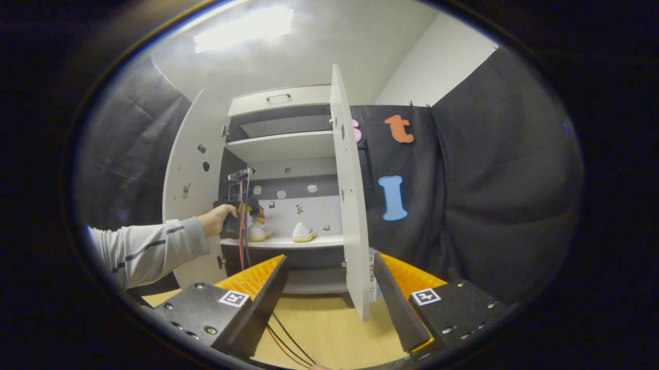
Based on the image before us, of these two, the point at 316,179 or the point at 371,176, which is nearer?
the point at 316,179

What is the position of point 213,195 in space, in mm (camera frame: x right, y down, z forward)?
(-436, 27, 510)

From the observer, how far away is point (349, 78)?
1876 mm

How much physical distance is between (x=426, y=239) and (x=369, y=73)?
2399mm

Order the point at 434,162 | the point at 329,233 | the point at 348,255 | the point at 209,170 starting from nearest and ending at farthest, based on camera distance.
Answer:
the point at 348,255
the point at 209,170
the point at 329,233
the point at 434,162

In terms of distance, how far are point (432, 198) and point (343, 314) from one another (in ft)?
3.19

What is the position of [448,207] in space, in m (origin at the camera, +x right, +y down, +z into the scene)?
(0.851, 0.149, 0.963)

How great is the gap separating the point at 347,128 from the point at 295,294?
0.74 m

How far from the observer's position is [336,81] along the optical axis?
0.38 m

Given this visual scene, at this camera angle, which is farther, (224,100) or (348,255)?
(224,100)

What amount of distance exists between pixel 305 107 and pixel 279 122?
180 millimetres

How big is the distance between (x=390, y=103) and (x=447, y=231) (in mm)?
1944

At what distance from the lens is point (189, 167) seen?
1.192 feet

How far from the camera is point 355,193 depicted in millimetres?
287

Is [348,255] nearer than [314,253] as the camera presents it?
Yes

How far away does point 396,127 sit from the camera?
1.11m

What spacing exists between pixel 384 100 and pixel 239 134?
218.5 centimetres

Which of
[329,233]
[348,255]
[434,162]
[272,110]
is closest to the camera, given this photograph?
[348,255]

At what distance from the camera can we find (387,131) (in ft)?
3.66

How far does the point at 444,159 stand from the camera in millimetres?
1022

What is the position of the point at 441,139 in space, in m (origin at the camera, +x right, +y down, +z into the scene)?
(0.880, -0.443, 1.034)

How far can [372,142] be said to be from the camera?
1.10 metres

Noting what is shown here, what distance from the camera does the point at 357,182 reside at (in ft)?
0.94
